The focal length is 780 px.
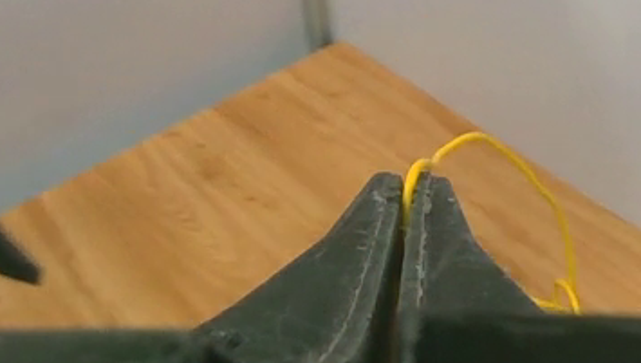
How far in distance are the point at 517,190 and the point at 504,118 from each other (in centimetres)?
9.0

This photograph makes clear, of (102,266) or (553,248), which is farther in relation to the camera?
(102,266)

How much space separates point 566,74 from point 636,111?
85 mm

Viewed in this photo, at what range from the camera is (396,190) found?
133 millimetres

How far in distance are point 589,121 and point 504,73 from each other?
11.7cm

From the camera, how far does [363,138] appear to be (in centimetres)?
93.8

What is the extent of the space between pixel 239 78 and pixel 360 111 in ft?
0.640

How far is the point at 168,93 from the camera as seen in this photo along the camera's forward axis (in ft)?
3.340

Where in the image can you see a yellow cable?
[546,192]

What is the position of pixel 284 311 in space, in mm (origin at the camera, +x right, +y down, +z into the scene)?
(-3, 13, 85)

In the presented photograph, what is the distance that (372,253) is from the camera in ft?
0.338

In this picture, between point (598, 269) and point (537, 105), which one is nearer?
point (598, 269)

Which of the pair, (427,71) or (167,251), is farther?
(427,71)

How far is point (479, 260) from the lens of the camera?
9.7 cm

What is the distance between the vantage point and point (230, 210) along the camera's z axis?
0.879 m

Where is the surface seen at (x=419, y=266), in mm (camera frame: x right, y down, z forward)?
(13, 10, 97)

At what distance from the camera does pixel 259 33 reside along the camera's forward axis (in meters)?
1.053

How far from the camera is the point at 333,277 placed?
9.4cm
